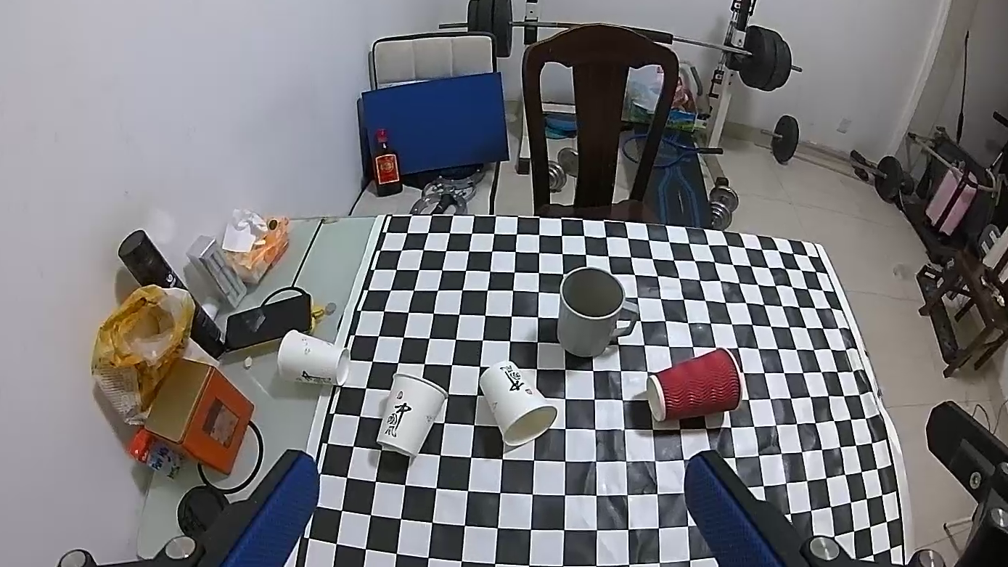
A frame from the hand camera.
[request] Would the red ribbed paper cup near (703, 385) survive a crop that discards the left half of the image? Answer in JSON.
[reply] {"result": "yes"}
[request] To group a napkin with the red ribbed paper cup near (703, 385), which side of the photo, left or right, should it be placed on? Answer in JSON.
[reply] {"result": "right"}
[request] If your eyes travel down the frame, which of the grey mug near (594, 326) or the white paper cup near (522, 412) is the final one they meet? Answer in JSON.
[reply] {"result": "the white paper cup"}
